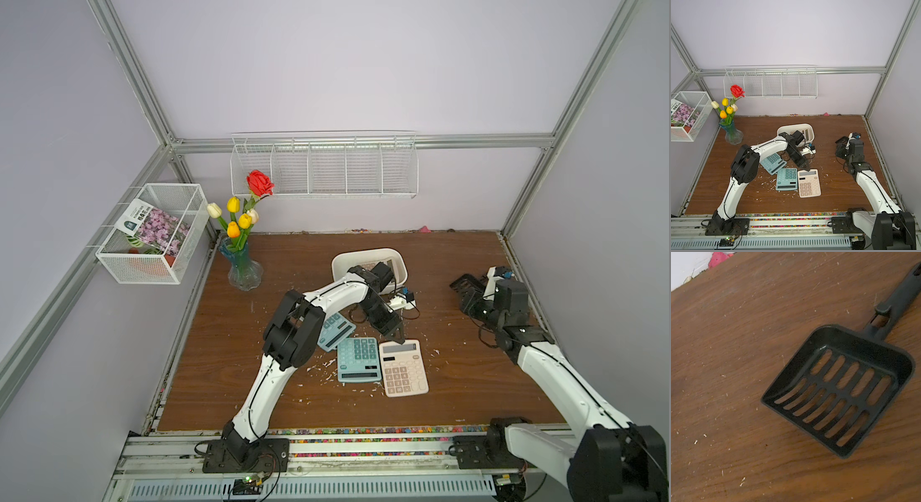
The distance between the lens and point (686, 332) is 368 mm.
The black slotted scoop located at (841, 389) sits 274 mm from the camera.
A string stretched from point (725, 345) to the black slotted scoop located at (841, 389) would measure 168 mm.
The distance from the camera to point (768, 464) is 251 mm.
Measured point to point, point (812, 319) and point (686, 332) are 197 mm apart.
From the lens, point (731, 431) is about 275 mm away.
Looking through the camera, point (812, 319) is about 330 mm away.
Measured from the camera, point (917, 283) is 305 mm away.
